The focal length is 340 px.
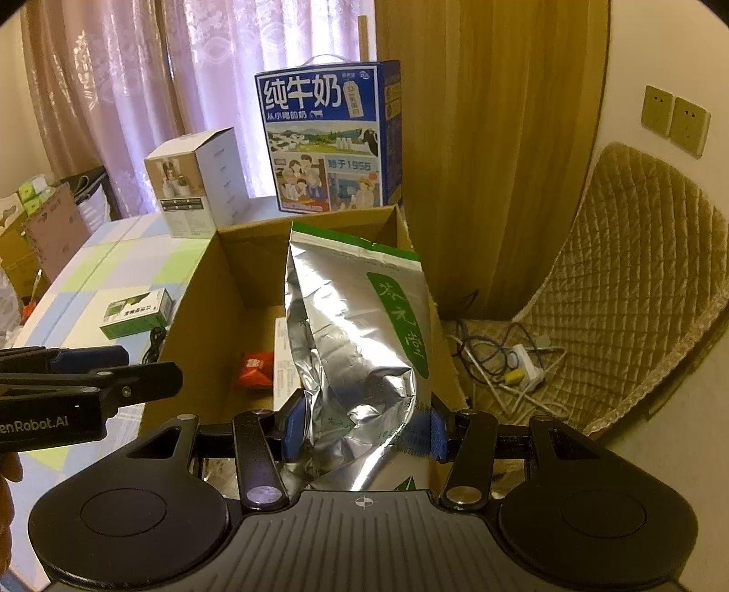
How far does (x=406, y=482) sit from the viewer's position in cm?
10.6

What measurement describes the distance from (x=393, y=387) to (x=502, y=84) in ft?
2.183

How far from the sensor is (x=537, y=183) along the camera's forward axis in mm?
657

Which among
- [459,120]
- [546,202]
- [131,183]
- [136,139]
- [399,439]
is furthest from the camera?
[131,183]

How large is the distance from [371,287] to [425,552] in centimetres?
10.2

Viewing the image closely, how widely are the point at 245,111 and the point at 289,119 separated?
1.009 m

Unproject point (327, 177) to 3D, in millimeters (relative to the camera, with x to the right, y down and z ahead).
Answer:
(-58, -231, 536)

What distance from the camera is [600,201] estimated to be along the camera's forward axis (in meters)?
0.527

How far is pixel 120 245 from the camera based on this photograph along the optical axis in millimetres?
609

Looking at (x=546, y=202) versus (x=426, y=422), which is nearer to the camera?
(x=426, y=422)

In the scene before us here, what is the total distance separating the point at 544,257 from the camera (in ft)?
2.638

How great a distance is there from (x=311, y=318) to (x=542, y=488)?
3.76 inches

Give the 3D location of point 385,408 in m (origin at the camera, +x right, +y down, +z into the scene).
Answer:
(0.008, 0.031, 0.111)

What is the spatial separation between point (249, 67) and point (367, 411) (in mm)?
1504

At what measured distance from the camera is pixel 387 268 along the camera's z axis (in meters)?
0.144

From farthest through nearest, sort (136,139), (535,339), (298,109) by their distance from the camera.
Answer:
(136,139), (535,339), (298,109)

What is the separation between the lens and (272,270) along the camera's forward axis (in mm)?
397

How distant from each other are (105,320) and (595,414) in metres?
0.860

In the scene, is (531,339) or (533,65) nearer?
(533,65)

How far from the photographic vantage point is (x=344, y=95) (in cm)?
42.1

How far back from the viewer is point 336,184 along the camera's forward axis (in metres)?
0.539

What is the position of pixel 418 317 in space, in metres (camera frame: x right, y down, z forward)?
(0.022, 0.001, 0.132)

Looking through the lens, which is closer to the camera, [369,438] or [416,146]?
[369,438]
